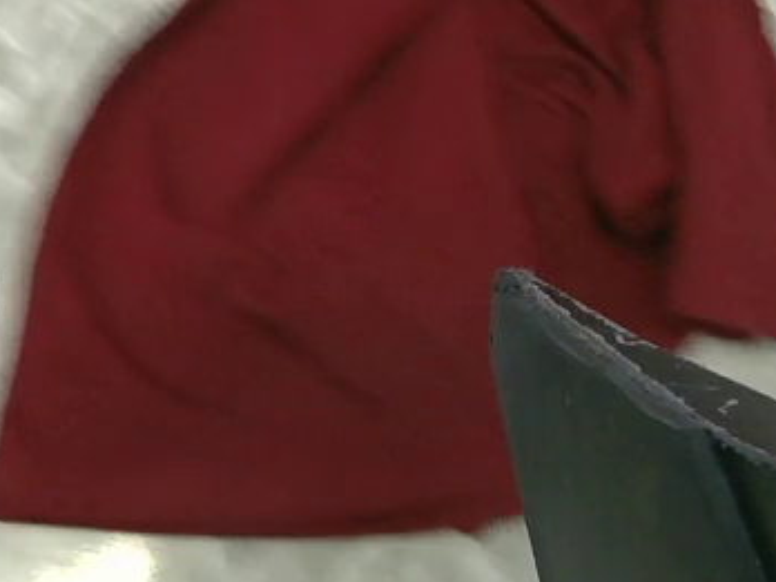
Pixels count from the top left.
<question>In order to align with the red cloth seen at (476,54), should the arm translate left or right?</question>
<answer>Right</answer>
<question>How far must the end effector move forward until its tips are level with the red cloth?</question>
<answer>About 236 millimeters</answer>
